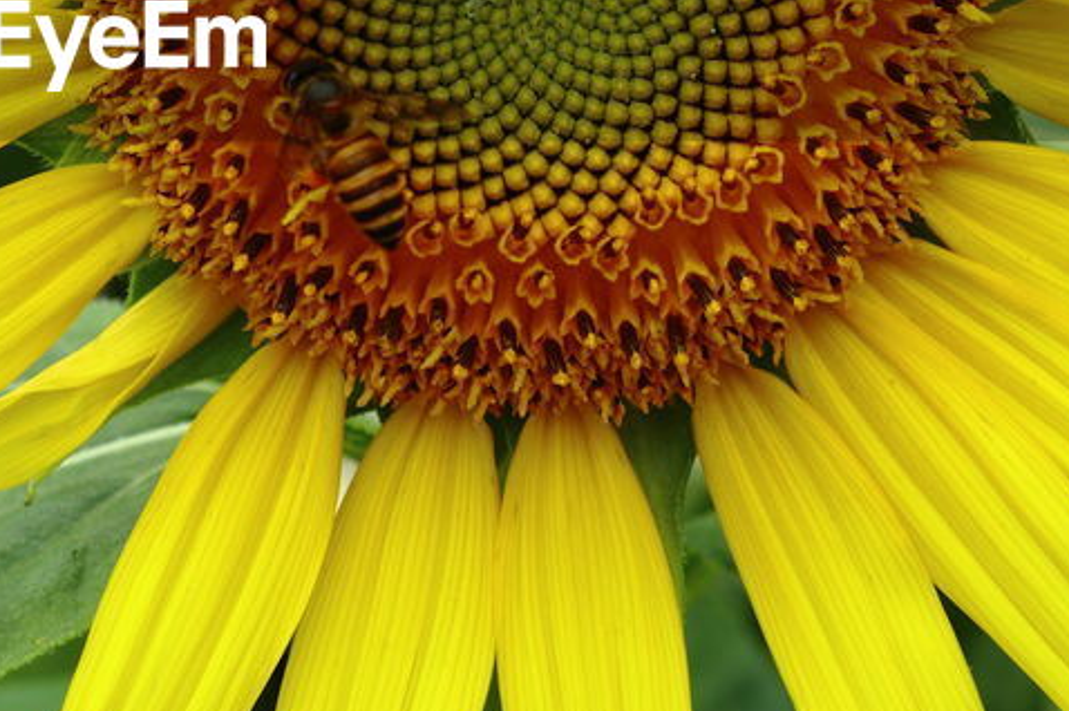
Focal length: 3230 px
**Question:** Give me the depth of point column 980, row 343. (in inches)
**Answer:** 8 inches.

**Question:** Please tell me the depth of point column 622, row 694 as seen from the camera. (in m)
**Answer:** 0.21 meters.

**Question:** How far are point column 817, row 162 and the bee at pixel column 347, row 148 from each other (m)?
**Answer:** 0.03 meters.

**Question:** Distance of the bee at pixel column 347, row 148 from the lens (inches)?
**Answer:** 9 inches.

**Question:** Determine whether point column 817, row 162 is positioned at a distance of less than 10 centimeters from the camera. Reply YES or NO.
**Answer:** NO.

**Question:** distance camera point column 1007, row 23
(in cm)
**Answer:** 22 centimeters.

